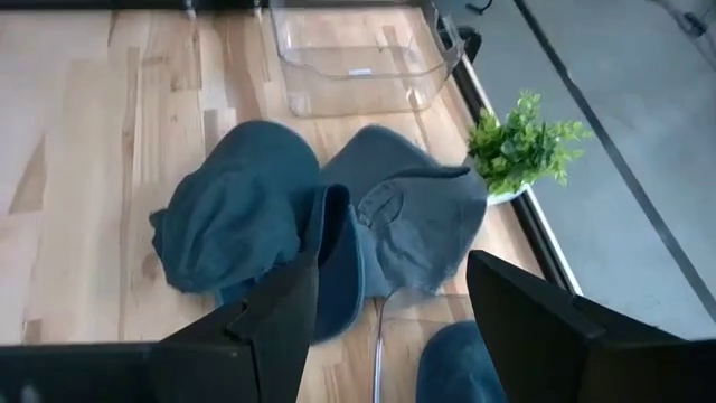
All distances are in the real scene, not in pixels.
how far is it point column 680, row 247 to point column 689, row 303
My estimate is 0.8 feet.
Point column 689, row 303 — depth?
4.8 feet, roughly.
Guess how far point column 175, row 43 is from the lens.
1.9 feet or so.
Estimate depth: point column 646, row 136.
Roughly 6.2 feet.
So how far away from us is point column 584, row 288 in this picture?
4.7 feet or so.
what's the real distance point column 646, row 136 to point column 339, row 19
About 6.5 feet apart.
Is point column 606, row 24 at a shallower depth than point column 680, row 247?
No
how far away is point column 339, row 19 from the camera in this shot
That's 2.2 feet.
